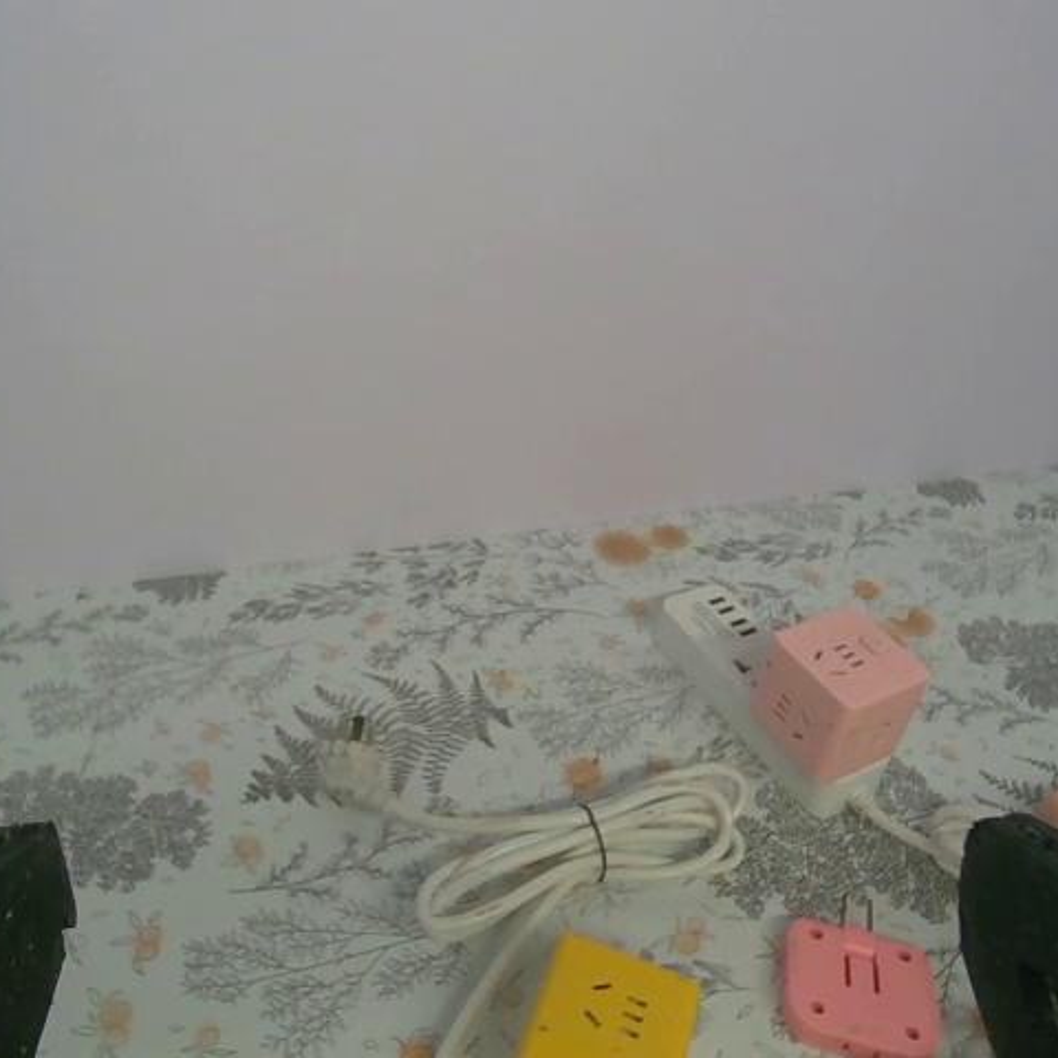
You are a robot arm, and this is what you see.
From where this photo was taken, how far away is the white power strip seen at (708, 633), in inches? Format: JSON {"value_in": 23.0}
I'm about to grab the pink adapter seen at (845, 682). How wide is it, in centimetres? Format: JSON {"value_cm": 7.8}
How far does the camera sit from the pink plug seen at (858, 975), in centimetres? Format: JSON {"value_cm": 42.8}
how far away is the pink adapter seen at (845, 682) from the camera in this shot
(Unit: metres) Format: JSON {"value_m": 0.471}
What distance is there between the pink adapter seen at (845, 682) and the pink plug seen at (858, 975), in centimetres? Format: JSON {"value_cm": 13.3}
